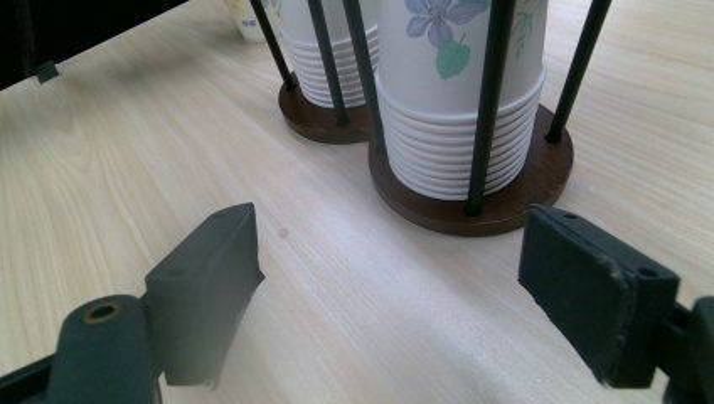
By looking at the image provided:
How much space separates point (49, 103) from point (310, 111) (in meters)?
0.299

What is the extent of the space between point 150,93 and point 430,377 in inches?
13.08

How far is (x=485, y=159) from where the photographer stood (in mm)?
145

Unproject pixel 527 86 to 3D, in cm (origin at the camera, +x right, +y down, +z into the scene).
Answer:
(6.6, -4.4, 14.0)

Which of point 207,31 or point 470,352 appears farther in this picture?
point 207,31

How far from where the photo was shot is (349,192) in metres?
0.212

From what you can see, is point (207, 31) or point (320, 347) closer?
point (320, 347)

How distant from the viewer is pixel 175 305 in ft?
0.210

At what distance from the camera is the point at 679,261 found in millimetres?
154

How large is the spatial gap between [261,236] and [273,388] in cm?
8.0

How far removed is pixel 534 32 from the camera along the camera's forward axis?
0.127 metres

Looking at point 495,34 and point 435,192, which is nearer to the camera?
point 495,34

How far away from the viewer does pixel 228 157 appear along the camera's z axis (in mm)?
253

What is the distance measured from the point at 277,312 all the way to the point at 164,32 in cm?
38.9

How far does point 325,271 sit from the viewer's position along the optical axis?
183 mm

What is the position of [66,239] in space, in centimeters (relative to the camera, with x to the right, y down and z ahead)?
(-18.6, 2.5, 23.3)

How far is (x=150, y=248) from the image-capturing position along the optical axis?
0.705 feet

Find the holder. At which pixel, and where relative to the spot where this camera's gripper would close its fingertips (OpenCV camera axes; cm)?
(472,209), offset (4.5, -0.3, 5.7)
